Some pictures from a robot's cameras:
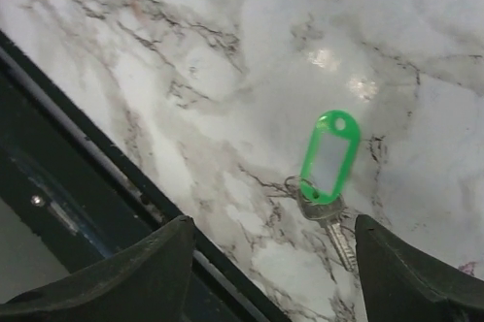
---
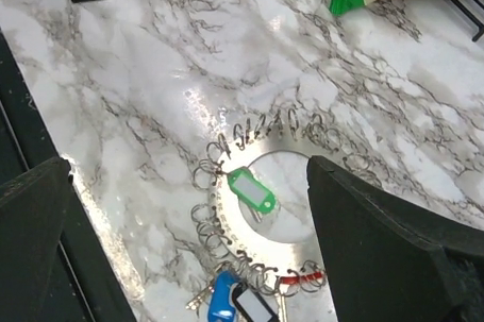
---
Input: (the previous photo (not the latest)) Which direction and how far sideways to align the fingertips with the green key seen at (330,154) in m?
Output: 0.027 to the right
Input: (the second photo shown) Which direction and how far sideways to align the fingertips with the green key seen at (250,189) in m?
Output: 0.051 to the right
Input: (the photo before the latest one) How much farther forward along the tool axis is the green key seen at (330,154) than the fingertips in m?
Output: 0.047
